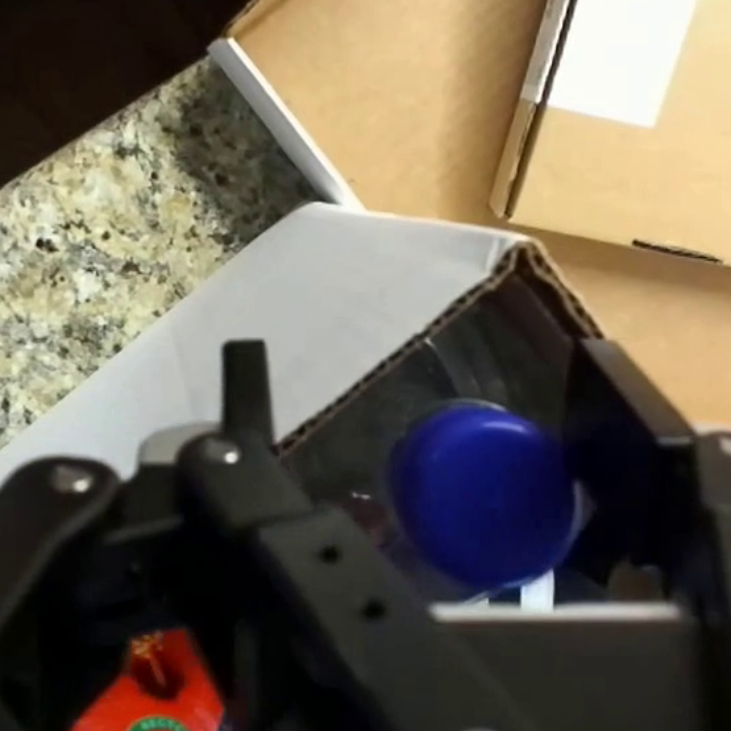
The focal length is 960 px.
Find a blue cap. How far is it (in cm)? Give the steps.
Location: (478, 477)
Endpoints: (453, 404), (513, 584)
Span in pixels = sqrt((513 - 453)**2 + (584 - 404)**2) = 190 px
Actual span ~ 3.1 cm
Distance = focal length * actual span / span in pixels = 960 * 3.1 / 190 = 15.7 cm
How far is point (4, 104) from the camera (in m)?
1.227
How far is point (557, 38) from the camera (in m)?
0.395
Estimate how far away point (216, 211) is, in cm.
42.9
